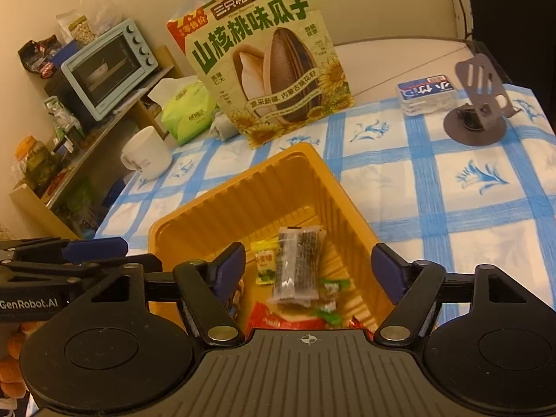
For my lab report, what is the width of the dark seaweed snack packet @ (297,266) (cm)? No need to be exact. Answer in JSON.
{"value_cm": 4}
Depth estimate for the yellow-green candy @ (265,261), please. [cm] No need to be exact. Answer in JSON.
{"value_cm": 29}
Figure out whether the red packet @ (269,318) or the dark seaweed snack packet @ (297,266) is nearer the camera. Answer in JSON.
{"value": "red packet"}
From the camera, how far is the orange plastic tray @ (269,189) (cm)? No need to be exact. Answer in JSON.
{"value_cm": 33}
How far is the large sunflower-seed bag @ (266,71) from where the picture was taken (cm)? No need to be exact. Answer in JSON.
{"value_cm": 40}
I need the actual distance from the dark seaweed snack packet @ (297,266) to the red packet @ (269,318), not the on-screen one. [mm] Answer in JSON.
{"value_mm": 57}
